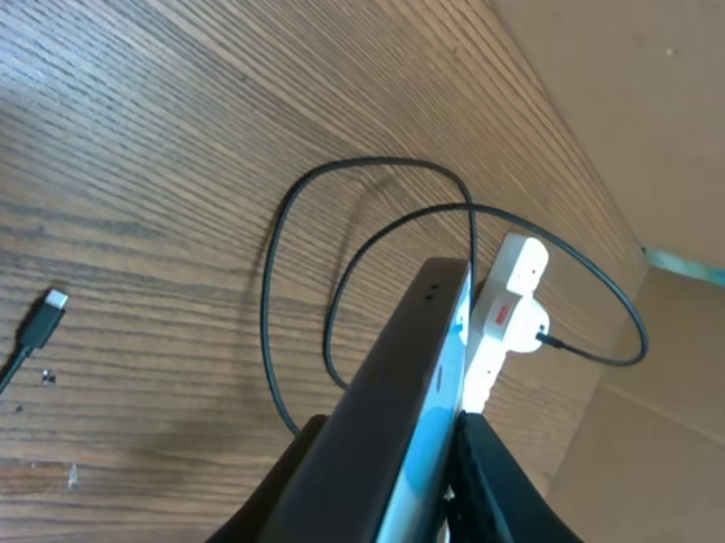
[request] Left or right of the gripper: the white plug near (511, 318)?
[reply] Going by the photo, right.
[request] How much does the wrist need to advance for the fingertips to be even with the white plug near (511, 318) (millimeters)? No need to be exact.
[reply] Estimated 309 mm.
